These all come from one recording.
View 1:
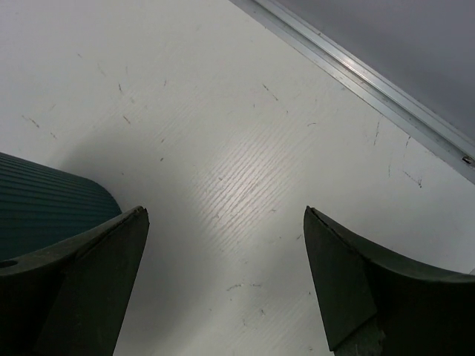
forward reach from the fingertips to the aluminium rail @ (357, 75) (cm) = 21.3
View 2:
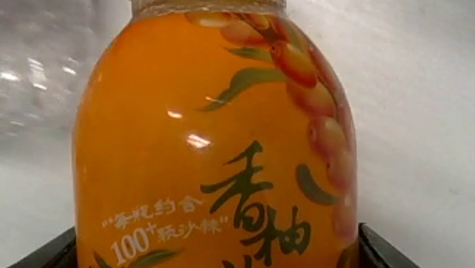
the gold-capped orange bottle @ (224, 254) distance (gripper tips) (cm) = 5.1
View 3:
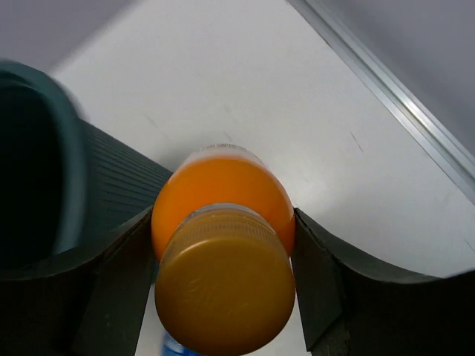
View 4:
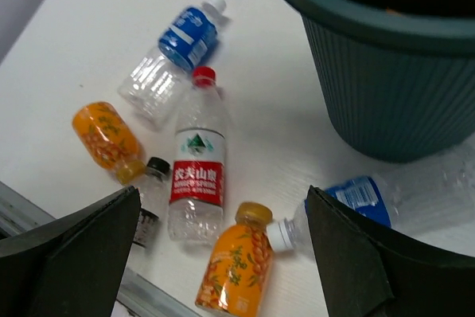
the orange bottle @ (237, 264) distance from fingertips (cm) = 16.5
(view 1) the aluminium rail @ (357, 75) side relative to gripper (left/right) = right
